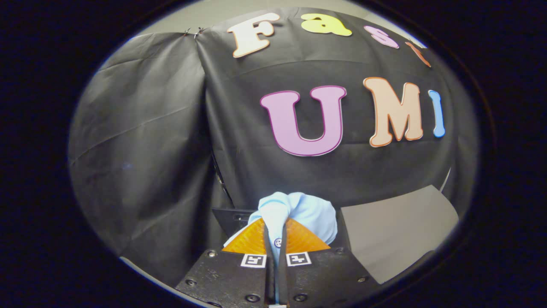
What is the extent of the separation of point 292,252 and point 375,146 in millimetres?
542

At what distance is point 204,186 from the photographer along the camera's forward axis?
49.7 centimetres

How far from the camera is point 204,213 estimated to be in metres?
0.47

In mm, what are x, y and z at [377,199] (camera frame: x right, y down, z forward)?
(483, 221, 524)

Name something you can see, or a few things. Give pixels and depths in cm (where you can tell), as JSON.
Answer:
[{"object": "black cloth wall", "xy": [171, 149], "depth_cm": 37.1}, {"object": "grey flat panel", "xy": [395, 233]}, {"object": "light blue garment", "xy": [306, 211]}]

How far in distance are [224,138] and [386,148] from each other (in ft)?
2.19

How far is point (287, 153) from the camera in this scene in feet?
1.77

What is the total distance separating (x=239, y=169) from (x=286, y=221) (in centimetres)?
49.6

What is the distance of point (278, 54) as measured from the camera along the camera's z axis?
1.230ft

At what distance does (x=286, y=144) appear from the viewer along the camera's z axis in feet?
1.73

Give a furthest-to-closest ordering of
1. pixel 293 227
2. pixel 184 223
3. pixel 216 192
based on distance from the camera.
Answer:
1. pixel 216 192
2. pixel 184 223
3. pixel 293 227

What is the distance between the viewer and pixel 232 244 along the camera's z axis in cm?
8.1

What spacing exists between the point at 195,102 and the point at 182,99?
0.203ft

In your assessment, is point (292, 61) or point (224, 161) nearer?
point (292, 61)

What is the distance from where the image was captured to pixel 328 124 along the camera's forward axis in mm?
462

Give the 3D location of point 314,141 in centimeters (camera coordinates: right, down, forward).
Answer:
(13.7, -7.5, 50.0)

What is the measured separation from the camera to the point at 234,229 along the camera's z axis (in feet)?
1.36

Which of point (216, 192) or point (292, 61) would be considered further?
point (216, 192)
